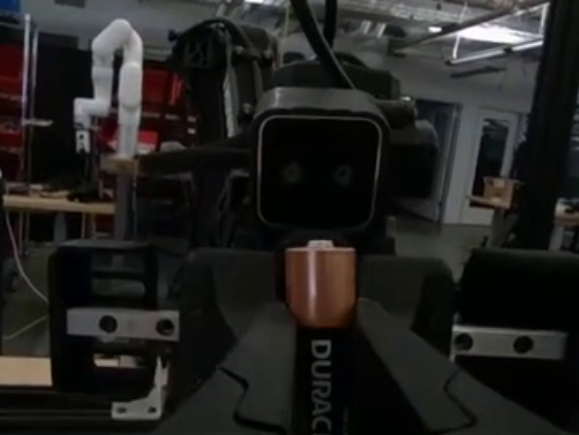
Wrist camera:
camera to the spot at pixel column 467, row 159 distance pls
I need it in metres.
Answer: 5.264 metres
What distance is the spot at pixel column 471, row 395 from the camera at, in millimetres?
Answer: 66 millimetres
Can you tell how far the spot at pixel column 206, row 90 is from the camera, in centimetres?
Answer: 45.4 centimetres
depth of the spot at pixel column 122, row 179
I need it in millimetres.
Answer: 2514 millimetres
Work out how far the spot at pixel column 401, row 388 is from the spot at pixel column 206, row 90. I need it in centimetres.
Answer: 41.6 centimetres
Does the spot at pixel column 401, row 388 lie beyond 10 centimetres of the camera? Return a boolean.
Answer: false
